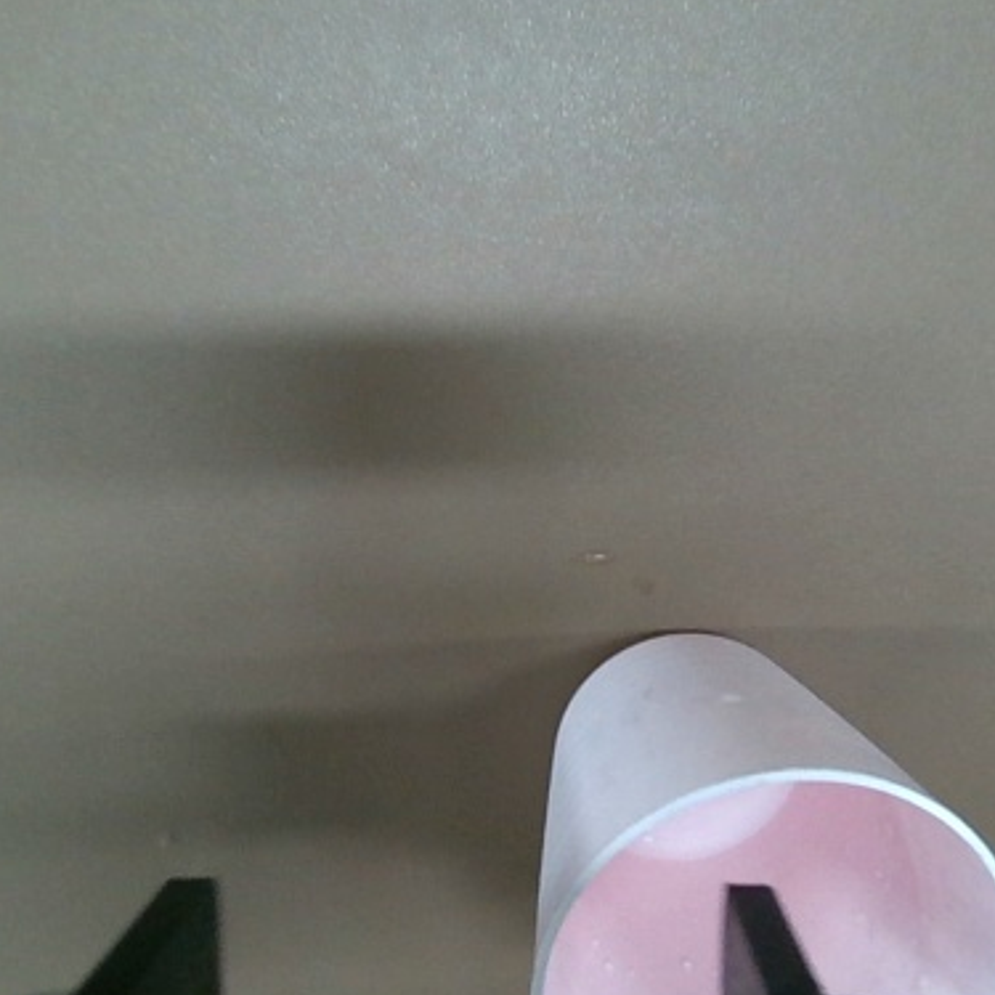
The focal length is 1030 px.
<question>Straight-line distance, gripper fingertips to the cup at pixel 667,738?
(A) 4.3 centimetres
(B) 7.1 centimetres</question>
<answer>(A) 4.3 centimetres</answer>
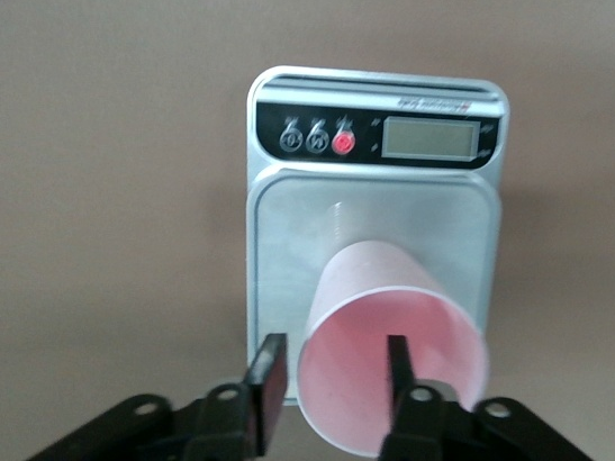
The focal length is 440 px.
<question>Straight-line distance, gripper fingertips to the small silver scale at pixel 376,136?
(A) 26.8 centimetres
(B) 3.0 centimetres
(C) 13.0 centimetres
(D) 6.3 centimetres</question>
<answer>(C) 13.0 centimetres</answer>
